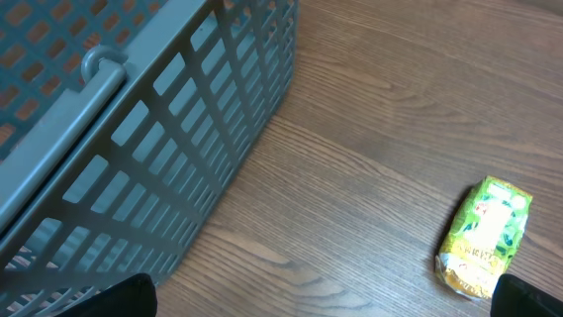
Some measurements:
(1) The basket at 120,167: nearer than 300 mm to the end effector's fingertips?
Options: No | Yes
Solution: Yes
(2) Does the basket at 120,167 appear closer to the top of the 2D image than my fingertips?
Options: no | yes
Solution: yes
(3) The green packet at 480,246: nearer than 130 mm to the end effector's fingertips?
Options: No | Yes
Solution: No
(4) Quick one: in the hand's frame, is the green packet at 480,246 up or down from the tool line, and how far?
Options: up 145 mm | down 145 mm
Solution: down 145 mm
